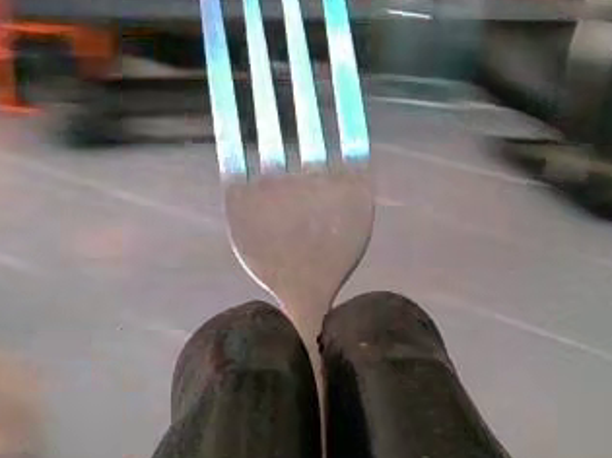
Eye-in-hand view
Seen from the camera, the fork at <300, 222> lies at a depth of 110mm.
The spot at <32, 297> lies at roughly 344mm from the camera.
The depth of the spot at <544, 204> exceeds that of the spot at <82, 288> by 165mm.
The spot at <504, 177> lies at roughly 571mm from the camera.
